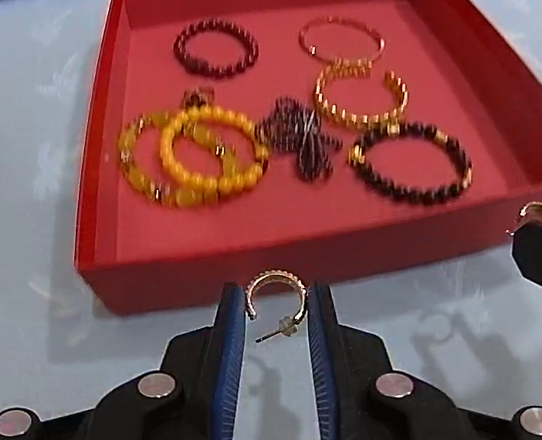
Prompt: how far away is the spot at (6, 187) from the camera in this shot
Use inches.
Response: Approx. 10.1 in.

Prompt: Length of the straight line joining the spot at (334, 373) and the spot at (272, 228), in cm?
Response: Approx. 15.1 cm.

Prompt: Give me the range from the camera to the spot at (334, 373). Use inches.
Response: Approx. 3.4 in.

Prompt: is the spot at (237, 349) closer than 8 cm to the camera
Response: Nope.

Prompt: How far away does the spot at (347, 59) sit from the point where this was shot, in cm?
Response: Approx. 31.0 cm.

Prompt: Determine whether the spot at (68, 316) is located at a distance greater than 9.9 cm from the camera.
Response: Yep.

